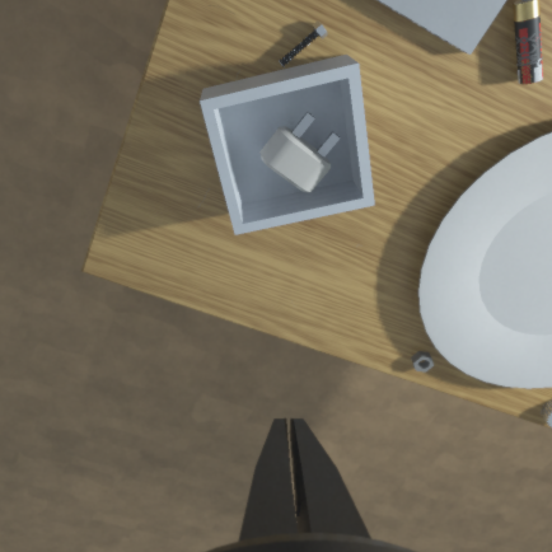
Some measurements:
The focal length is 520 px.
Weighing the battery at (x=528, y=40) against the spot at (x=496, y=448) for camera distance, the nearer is the battery at (x=528, y=40).
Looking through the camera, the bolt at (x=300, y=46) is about thirty-three centimetres away.
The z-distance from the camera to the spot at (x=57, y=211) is one hundred five centimetres.
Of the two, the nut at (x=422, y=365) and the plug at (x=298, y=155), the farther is the nut.
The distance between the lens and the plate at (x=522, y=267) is forty-three centimetres.
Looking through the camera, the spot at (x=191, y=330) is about one hundred twenty-two centimetres away.
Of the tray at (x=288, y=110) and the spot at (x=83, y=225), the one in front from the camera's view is the tray at (x=288, y=110).
